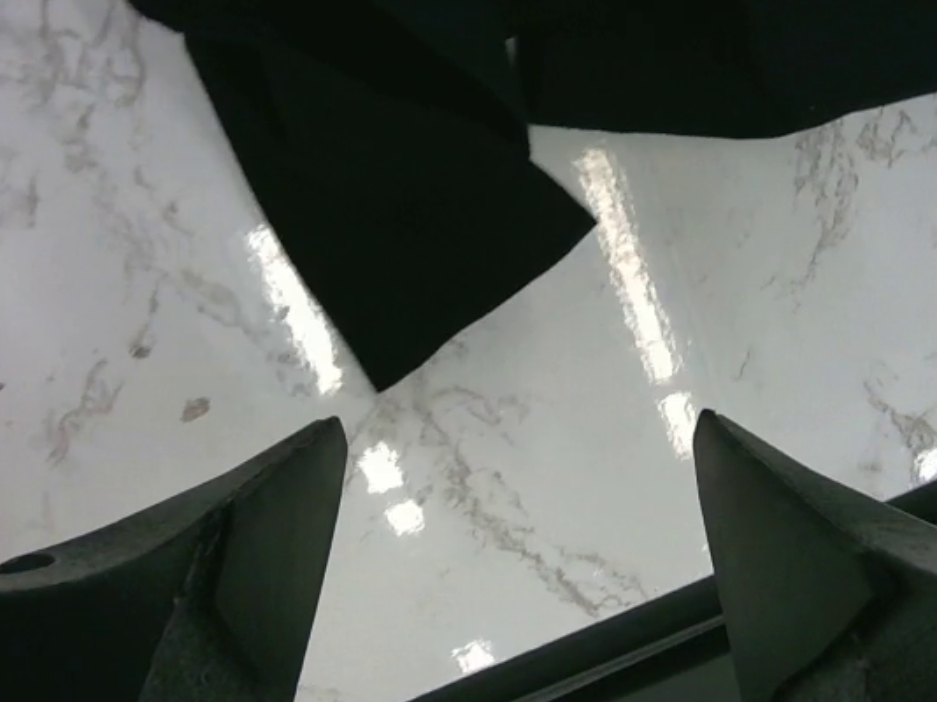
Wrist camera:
the black cloth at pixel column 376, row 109 distance from fingertips (centimetres)	10.5
